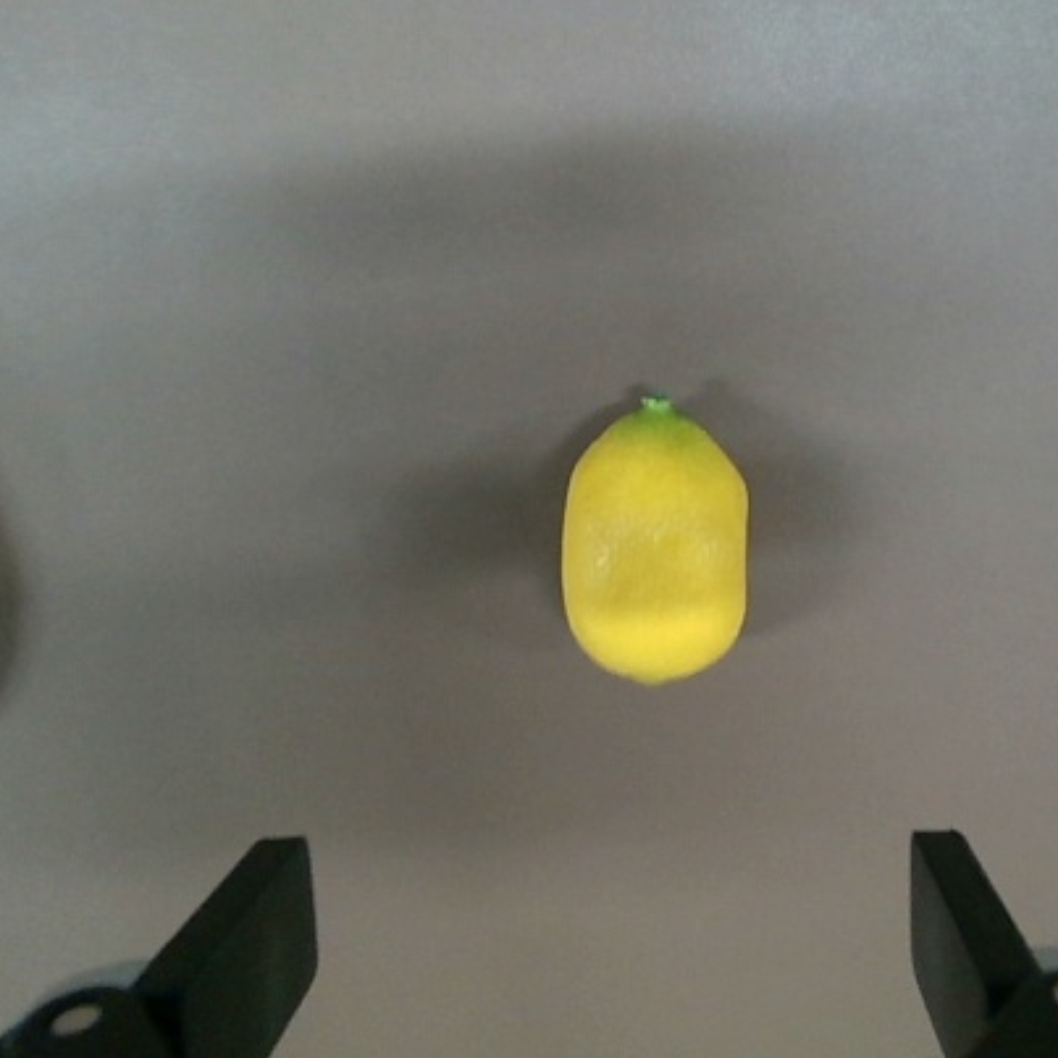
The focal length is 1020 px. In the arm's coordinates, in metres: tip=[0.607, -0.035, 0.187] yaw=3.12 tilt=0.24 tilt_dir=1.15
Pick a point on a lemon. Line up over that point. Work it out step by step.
Lemon: pixel (660, 505)
Spot straight below the gripper: (684, 520)
Offset right in the image ≈ -0.007 m
Offset up in the image ≈ 0.004 m
Image right, in the arm's axes = (cos(yaw), sin(yaw)) = (cos(3.12), sin(3.12)) = (-1.000, 0.022)
Image up, in the arm's axes = (-sin(yaw), cos(yaw)) = (-0.022, -1.000)
Move = offset right * image right + offset up * image up = -0.007 * (-1.000, 0.022) + 0.004 * (-0.022, -1.000) = (0.007, -0.004) m
Goal = tip + move = (0.607, -0.035) + (0.007, -0.004) = (0.614, -0.039) m
Distance to move = sqrt(0.007^2 + (-0.004)^2) = 0.008 m
Lined up to begin with (within 0.02 m)? 0.008 < 0.02, so yes
